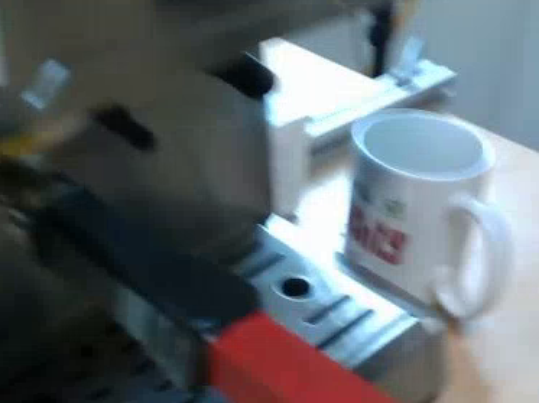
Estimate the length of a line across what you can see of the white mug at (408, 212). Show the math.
Real size ≈ 9.1 cm
Endpoints: (351, 209), (505, 219)
Size in the image = √((505 - 351)² + (219 - 209)²) = 154 px
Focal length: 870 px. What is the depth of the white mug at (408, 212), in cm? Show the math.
Distance = focal length · real size / size in the image = 870 · 9.1 / 154 = 51.4 cm
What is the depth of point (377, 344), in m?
0.426
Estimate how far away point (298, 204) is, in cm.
61.9
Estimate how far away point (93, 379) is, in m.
0.394
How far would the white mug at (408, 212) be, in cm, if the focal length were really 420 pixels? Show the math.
Distance = focal length · real size / size in the image = 420 · 9.1 / 154 = 24.8 cm
